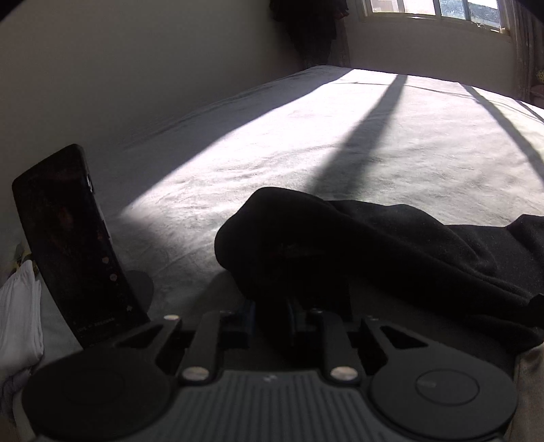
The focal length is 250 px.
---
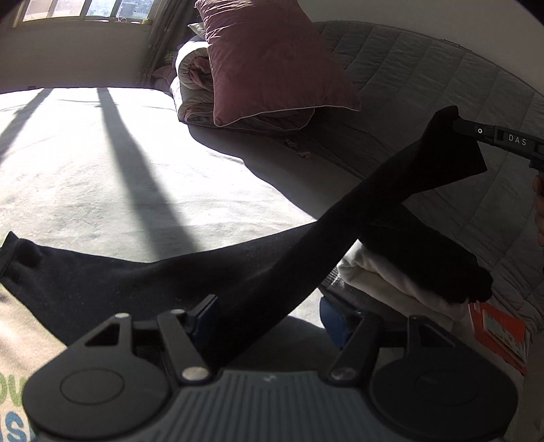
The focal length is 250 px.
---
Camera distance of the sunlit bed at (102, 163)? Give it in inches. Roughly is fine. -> roughly 14 in
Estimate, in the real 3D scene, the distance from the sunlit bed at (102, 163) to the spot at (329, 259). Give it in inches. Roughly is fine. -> roughly 15 in
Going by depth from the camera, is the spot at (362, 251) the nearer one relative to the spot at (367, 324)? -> no
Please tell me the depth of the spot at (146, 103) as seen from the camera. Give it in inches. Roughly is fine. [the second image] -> roughly 30 in
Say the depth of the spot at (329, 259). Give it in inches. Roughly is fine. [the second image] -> roughly 6 in
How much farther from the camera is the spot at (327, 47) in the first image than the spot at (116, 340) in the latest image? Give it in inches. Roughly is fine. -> 62 in
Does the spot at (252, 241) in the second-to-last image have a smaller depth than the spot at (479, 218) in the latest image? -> yes
